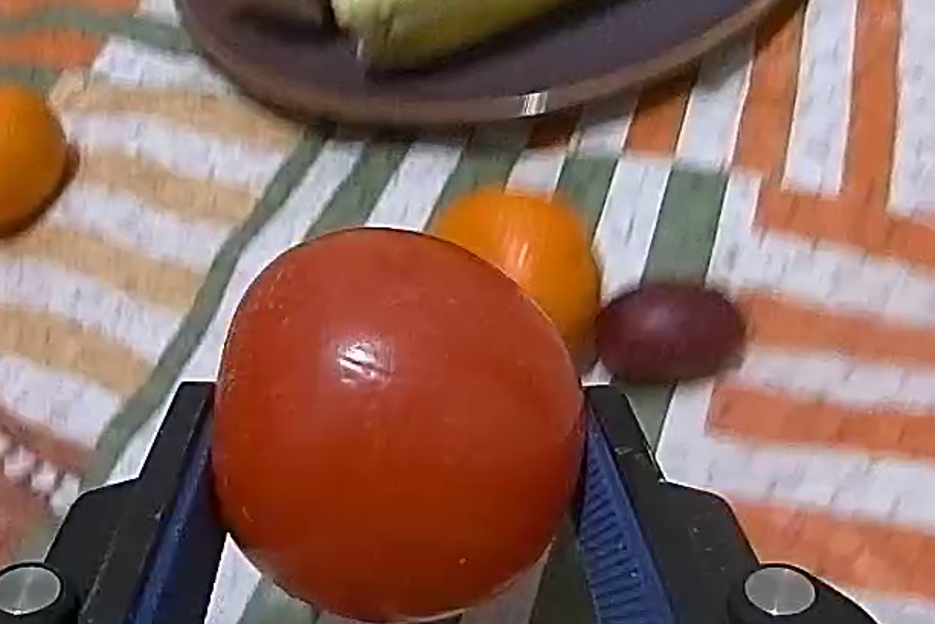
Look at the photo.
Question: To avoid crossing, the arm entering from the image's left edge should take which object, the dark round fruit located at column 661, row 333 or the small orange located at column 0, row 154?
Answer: the small orange

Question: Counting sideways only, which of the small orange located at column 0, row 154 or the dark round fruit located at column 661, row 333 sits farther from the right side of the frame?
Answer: the small orange

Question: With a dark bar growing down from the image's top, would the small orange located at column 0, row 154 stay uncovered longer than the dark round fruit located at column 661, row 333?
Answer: no

